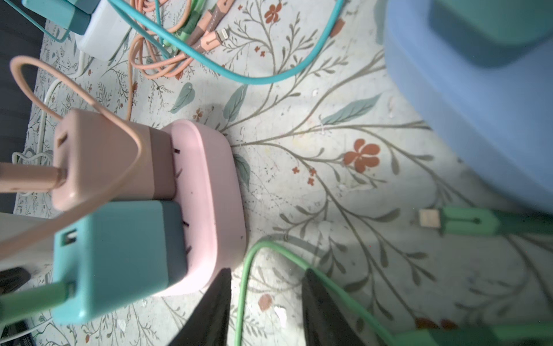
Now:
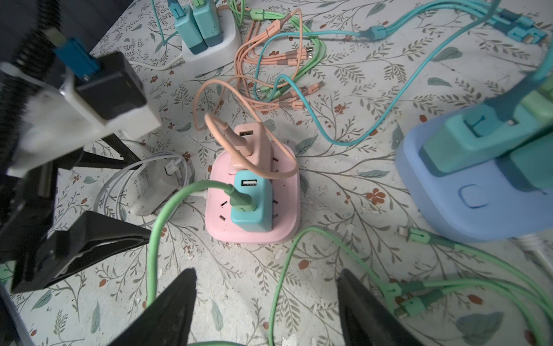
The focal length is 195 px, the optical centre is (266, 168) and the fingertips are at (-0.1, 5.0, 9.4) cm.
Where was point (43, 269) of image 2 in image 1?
out of view
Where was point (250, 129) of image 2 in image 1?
[65, 129]
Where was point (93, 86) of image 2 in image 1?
out of view
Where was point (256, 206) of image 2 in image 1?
[74, 287]
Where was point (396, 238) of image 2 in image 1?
[417, 232]
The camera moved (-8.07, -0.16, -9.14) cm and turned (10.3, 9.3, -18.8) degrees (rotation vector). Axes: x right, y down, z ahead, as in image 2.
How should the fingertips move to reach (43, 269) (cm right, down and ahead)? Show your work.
Match in image 1: out of view, so can't triangulate
Estimated depth ≈ 12.8 cm
Right of the camera ≈ -14.7 cm
Down from the camera ≈ 6.3 cm
From the fingertips = (right, down, depth) - fingertips = (-14.7, 6.3, 12.8) - (-0.1, 5.0, 9.4) = (-14.6, 1.3, 3.4) cm
If I closed now, would that point be between the fingertips? no
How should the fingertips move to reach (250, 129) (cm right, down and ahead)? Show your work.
Match in image 1: (65, 129)
Lens distortion: small
Without the rotation = (65, 129) rotated by (-10.3, -9.3, 18.8) degrees = (24, 83)
Shift in x = 24 - 250 = -226 px
Pixels from centre = 24 - 266 = -242 px
Depth = (focal length · move right - pixels from centre · move ahead) / shift = (195 · (-8.07) - (-242) · (-9.14)) / (-226) = (-1573.65 - 2211.88) / (-226) = -3785.53 / (-226) = 16.8 cm
Right of the camera = (x - centre x) · depth / focal length = (250 - 266) · 16.8 / 195 = -1.4 cm
Down from the camera = (y - centre y) · depth / focal length = (129 - 168) · 16.8 / 195 = -3.4 cm
From the fingertips = (right, down, depth) - fingertips = (-1.4, -3.4, 16.8) - (-0.1, 5.0, 9.4) = (-1.3, -8.4, 7.4) cm
If I closed now, would that point be between the fingertips? no
